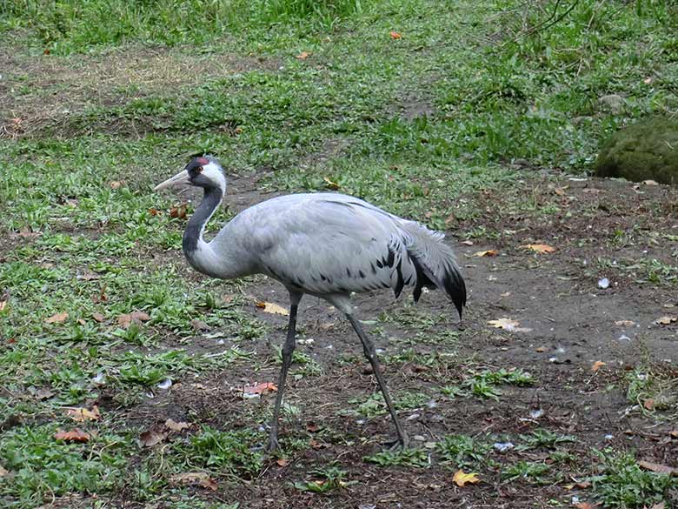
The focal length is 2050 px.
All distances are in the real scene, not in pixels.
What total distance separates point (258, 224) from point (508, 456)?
1.71 metres

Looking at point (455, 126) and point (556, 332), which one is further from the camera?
point (455, 126)

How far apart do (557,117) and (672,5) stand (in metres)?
2.94

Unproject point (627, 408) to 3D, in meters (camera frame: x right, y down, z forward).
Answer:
(1.45, 0.78, 10.32)

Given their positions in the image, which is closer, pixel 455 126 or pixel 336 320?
pixel 336 320

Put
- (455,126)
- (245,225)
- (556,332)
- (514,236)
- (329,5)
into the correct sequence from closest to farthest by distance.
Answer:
(245,225) < (556,332) < (514,236) < (455,126) < (329,5)

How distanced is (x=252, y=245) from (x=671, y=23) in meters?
15.3

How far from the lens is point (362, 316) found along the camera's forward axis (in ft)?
43.3

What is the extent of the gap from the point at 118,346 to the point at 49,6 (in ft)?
57.3

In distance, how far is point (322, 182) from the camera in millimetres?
17500

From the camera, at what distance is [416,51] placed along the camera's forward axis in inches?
1009

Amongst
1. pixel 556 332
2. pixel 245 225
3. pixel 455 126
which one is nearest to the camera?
pixel 245 225

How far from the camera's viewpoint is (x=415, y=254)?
34.3ft

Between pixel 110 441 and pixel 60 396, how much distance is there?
107 cm

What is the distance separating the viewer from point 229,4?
2848 cm

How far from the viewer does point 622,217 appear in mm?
15773

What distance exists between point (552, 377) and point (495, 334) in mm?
1222

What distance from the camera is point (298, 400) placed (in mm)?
11102

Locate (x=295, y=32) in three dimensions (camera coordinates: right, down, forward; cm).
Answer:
(-59, -297, 2742)

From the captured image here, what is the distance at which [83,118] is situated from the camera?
2133 centimetres

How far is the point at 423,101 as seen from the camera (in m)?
22.4

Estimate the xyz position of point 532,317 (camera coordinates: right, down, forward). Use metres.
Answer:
(1.22, 0.39, 12.88)

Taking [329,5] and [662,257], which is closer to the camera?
[662,257]
